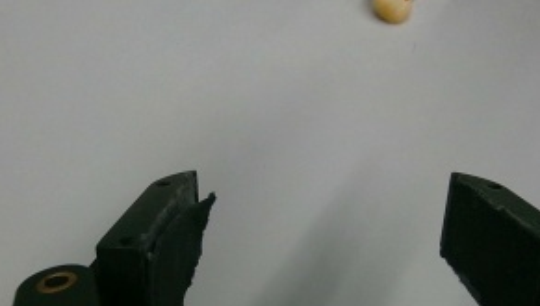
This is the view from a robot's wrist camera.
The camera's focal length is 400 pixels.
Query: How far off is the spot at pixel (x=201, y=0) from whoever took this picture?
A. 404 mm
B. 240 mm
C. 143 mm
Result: B.
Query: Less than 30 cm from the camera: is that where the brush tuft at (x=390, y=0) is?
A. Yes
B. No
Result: A.
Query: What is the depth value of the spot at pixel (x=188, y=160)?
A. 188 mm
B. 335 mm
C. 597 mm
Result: A.
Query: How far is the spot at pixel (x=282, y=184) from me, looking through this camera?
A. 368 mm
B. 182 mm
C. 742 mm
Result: B.
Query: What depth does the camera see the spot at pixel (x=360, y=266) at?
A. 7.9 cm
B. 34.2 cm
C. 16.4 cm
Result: C.
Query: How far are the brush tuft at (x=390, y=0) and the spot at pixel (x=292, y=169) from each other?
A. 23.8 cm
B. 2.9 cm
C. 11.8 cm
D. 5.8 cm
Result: C.
